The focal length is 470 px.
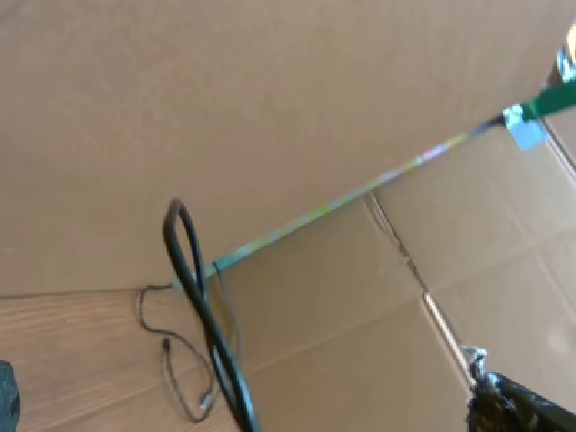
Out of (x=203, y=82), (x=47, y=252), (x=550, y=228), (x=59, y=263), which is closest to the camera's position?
(x=203, y=82)

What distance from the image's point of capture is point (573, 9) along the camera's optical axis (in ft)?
1.795

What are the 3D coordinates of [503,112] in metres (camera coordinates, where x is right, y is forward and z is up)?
(0.361, 0.815, 0.174)

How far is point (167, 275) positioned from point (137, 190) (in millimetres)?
400

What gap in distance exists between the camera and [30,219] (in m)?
0.417

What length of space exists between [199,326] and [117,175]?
0.605m

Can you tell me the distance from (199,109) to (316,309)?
59.7 centimetres

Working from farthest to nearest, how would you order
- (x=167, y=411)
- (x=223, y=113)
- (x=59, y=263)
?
(x=167, y=411)
(x=59, y=263)
(x=223, y=113)

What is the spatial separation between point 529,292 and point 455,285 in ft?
0.382

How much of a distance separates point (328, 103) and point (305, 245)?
0.473 meters

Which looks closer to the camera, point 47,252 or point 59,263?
point 47,252

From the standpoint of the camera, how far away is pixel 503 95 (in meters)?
0.728

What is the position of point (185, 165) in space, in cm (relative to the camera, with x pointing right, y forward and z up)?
(-10.5, 46.6, 5.1)

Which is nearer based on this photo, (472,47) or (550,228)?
(472,47)

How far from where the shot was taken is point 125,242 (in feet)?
1.917

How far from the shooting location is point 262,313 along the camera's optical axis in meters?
0.933

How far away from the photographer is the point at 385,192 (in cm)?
89.9

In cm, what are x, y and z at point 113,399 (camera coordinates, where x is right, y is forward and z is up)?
(-24.7, 63.1, -26.0)

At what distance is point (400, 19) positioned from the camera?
1.341ft

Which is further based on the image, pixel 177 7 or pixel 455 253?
pixel 455 253

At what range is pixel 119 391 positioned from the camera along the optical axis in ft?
2.128

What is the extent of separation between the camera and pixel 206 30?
0.308 m

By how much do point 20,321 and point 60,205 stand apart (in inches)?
8.97
